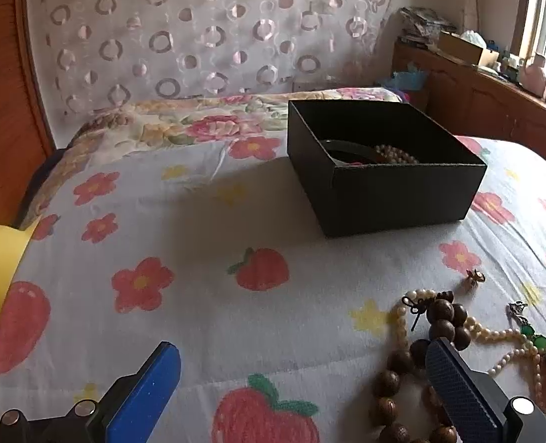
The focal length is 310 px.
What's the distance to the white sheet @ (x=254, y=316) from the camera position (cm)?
16.4 cm
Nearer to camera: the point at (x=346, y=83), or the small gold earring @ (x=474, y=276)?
The small gold earring @ (x=474, y=276)
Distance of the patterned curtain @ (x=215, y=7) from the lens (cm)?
152.5 cm
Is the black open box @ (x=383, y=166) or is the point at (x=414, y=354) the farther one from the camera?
The black open box @ (x=383, y=166)
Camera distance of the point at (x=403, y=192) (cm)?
19.0 cm
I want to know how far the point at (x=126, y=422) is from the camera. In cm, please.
6.4 cm
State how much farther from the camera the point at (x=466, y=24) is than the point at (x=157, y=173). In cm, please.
115.6 cm
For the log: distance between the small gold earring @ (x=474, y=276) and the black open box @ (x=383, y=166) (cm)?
9.6 cm
